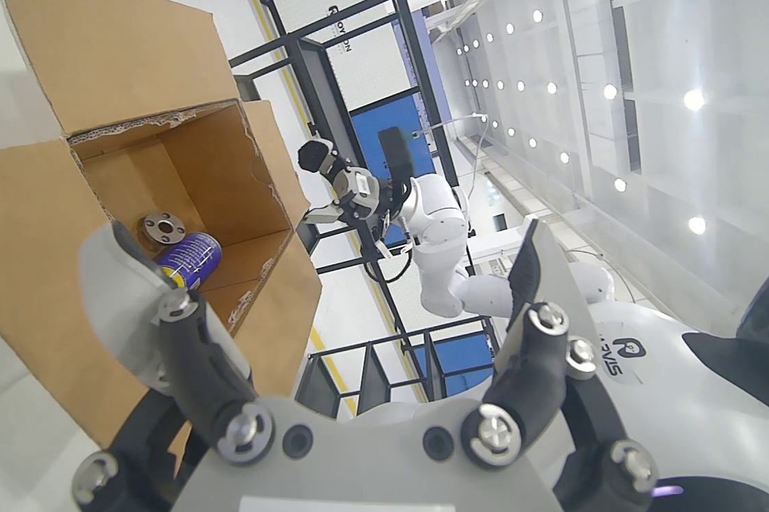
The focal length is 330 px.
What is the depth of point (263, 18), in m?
2.858
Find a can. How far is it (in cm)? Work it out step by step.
Location: (194, 257)
Endpoints: (177, 243), (208, 274)
Apparent span = √((208 − 177)² + (274 − 243)²) = 44 px
Actual span ≈ 6.1 cm
Depth = focal length × actual span / apparent span = 330 × 6.1 / 44 = 45.7 cm
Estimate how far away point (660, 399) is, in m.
0.325
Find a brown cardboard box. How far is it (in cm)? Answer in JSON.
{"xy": [136, 81], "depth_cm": 30.0}
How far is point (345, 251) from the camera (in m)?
3.171
